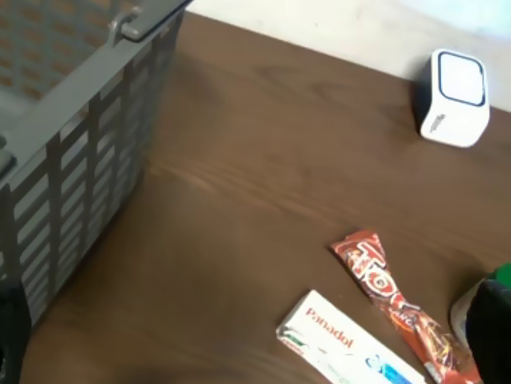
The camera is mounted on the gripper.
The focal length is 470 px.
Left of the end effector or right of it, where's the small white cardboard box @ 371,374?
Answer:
right
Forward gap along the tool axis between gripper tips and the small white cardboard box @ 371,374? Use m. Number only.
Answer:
0.195
